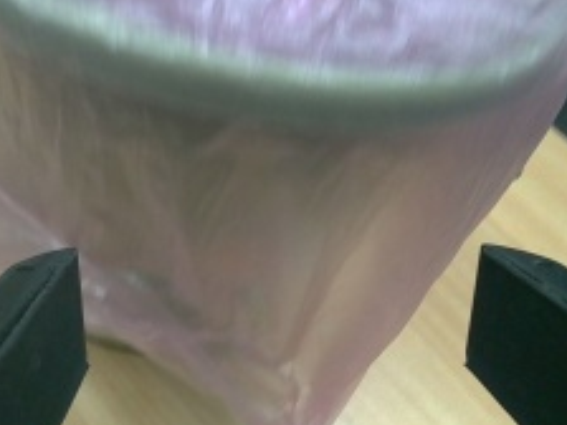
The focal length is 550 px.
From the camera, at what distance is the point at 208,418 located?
25.7 centimetres

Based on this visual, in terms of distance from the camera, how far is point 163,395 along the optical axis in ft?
0.84

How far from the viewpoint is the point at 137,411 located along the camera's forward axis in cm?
24.8

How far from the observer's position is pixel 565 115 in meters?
1.77

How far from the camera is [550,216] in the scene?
1.397ft

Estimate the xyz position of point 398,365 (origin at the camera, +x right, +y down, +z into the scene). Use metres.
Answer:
(0.063, 0.085, 0.307)

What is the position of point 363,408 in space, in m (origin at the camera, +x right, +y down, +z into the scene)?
(0.041, 0.102, 0.286)

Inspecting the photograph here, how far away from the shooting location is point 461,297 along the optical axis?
0.35m

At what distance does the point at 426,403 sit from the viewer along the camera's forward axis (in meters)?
0.30

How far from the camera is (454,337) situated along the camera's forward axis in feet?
1.08

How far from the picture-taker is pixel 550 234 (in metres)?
0.41

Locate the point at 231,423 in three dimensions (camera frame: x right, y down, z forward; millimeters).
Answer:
(-25, 102, 258)
